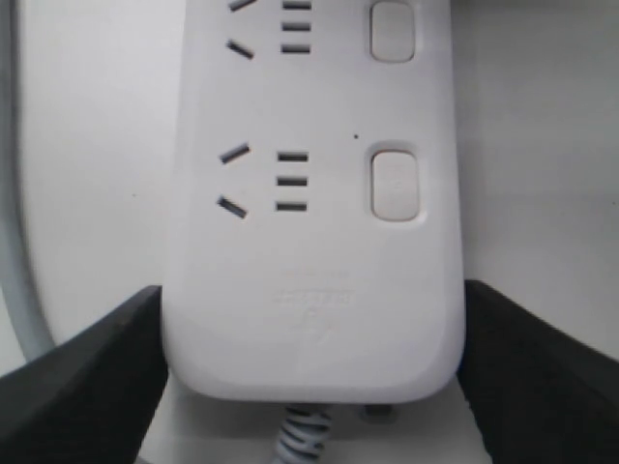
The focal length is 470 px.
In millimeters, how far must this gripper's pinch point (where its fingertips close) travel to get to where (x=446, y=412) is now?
46

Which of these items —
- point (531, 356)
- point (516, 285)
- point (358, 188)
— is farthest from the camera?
point (516, 285)

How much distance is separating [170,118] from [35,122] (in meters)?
0.043

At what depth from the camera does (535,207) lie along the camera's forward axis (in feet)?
0.485

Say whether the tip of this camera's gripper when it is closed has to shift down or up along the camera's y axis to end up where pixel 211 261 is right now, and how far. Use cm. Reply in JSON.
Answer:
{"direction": "up", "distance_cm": 2.0}

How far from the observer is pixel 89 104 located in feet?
0.507

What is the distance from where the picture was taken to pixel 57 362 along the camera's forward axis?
0.269ft

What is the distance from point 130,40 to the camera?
0.159 metres

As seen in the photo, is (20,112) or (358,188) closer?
(358,188)

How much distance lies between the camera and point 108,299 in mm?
142

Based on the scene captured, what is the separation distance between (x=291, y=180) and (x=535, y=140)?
87mm

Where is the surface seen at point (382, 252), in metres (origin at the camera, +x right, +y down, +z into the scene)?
(0.017, 0.010, 0.107)

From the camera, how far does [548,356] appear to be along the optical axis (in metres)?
0.081

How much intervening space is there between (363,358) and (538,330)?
35 mm

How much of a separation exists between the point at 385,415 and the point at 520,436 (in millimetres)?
48

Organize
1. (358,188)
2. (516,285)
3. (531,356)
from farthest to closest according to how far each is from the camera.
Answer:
(516,285) → (358,188) → (531,356)

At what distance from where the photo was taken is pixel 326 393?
10.1 cm

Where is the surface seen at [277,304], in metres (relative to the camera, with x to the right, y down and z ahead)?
(-0.007, 0.021, 0.104)

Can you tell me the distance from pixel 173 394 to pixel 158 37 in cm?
11.3

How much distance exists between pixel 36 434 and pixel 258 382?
4.4cm

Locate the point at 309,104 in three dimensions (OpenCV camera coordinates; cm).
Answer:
(0.1, -2.6, 11.7)

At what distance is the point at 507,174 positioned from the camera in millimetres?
150

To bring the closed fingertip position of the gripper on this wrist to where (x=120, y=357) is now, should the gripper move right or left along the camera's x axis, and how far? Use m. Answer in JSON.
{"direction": "left", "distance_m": 0.039}

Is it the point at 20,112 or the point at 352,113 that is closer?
the point at 352,113

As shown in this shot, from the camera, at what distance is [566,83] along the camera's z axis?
0.157m

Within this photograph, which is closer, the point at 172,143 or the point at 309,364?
the point at 309,364

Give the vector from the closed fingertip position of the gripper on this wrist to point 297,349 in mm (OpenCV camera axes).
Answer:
(-4, -2, -18)
